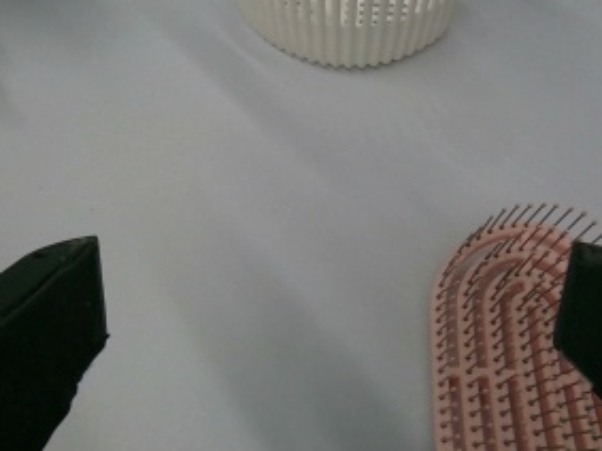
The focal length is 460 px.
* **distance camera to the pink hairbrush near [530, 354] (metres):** 0.17
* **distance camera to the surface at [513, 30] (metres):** 0.28
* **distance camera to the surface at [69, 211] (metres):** 0.23
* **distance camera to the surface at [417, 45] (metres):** 0.26
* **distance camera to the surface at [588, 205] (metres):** 0.22
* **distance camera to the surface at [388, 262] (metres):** 0.21
